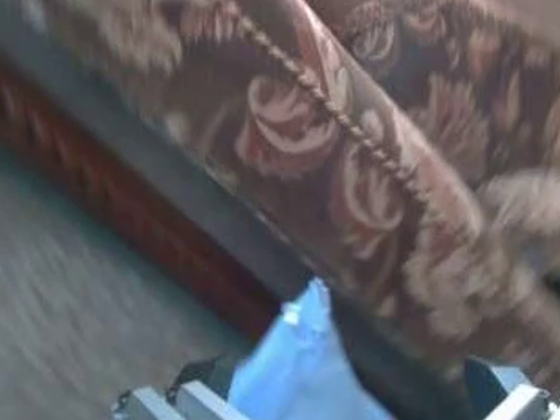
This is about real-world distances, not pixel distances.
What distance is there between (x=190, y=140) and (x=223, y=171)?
5.5 centimetres

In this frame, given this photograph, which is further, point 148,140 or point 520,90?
point 520,90

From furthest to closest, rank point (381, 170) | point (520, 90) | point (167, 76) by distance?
point (520, 90) > point (381, 170) > point (167, 76)

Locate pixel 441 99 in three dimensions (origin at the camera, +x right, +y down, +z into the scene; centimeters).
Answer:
(44.3, -22.7, 136.2)

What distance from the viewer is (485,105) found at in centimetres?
143.1

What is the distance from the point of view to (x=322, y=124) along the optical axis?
28.21 inches

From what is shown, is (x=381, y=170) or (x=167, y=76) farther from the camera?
(x=381, y=170)

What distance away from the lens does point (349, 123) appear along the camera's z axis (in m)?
0.729

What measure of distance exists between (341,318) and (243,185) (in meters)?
0.311

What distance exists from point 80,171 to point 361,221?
41.6 cm

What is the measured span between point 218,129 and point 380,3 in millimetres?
815

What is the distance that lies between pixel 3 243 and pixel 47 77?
19.2 centimetres

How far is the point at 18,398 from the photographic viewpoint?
2.119 ft

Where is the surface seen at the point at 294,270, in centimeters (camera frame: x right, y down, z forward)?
(2.6, 7.7, 87.5)

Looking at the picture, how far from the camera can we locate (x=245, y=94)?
2.242 ft

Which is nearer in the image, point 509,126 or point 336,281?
point 336,281

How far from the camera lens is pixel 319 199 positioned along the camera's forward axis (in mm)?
744

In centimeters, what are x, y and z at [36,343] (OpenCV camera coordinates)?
(-32.1, 13.3, 70.7)

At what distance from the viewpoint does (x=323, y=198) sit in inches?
29.32

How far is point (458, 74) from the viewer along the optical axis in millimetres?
1378

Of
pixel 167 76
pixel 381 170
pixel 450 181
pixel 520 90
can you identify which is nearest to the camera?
pixel 167 76

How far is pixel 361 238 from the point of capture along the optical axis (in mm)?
774

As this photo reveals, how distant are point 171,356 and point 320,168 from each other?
0.368 meters
